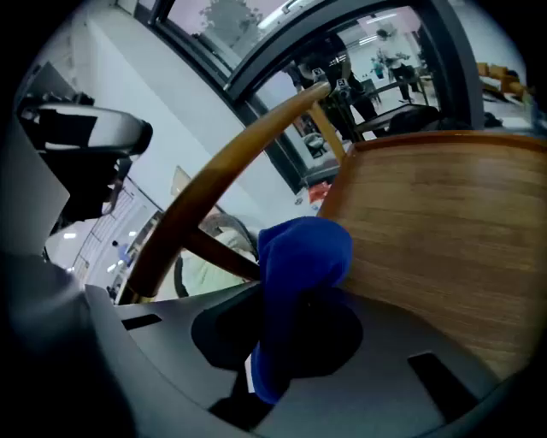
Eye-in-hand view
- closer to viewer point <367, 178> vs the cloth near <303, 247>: the cloth near <303, 247>
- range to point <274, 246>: 95 millimetres
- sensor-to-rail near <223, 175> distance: 95 millimetres
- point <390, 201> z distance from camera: 118 millimetres
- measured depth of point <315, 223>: 100 millimetres
